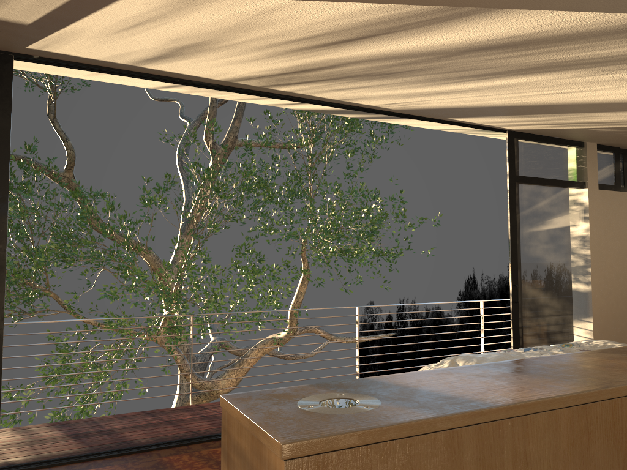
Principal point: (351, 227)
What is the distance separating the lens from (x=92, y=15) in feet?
7.81

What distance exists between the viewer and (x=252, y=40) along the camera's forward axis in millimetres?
2606

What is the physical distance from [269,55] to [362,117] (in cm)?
239

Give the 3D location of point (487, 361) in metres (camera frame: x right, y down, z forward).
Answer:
(0.85, 0.84, 3.40)

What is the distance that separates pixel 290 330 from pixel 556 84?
29.2 ft

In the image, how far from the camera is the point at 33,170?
27.1 feet

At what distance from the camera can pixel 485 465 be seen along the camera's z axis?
86cm

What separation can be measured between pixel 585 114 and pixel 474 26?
224 cm

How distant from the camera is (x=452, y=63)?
2.78 meters

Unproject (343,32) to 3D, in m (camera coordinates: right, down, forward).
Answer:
(-0.03, -0.85, 2.35)

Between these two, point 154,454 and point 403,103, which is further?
point 403,103

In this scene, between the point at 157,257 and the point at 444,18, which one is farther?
the point at 157,257

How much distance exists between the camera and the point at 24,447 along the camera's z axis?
11.7 feet

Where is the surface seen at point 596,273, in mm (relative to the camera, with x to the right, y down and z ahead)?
(2544, 489, 5627)

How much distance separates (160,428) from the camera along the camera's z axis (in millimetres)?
3972

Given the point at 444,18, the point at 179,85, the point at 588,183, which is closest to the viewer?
the point at 444,18

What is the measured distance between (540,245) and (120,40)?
13.5ft

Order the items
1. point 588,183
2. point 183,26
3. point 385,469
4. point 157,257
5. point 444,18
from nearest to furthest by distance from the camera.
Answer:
1. point 385,469
2. point 444,18
3. point 183,26
4. point 588,183
5. point 157,257

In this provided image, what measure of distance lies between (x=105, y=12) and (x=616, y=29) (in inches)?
82.2

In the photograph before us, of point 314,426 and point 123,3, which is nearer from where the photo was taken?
point 314,426

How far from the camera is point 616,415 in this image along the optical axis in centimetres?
101

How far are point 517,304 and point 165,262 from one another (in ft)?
13.9

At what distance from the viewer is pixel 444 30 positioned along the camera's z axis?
223cm
